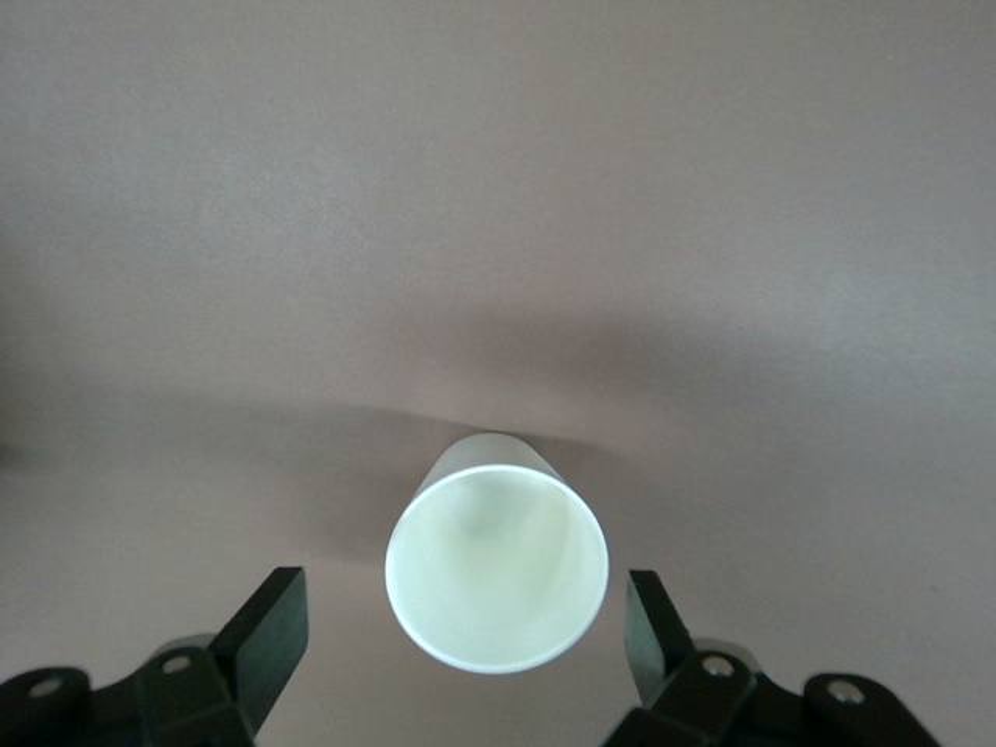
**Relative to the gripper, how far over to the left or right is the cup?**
The TCP must translate sideways to align with the cup, by 1.3 cm right.

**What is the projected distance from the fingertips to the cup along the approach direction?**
Measured along the approach axis, the fingertips are short of the cup by 12.2 cm.

